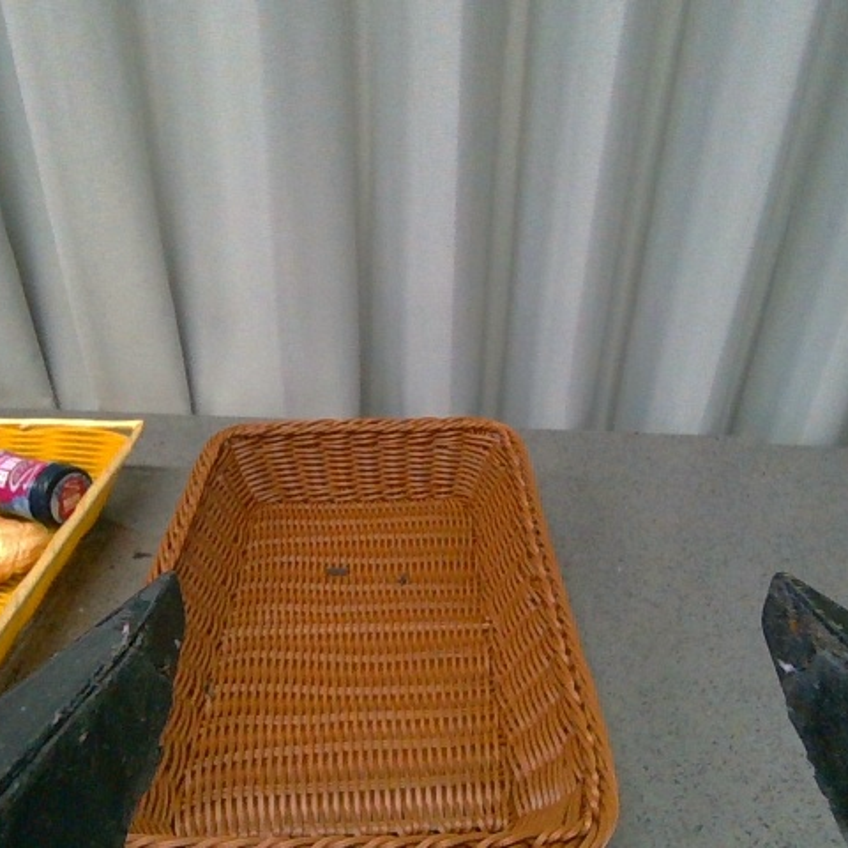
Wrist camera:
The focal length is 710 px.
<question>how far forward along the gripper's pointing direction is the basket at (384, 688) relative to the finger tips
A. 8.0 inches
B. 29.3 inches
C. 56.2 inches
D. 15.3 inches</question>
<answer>A</answer>
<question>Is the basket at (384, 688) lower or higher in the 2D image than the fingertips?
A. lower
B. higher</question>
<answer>A</answer>
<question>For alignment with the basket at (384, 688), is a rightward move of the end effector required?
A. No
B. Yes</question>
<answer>A</answer>
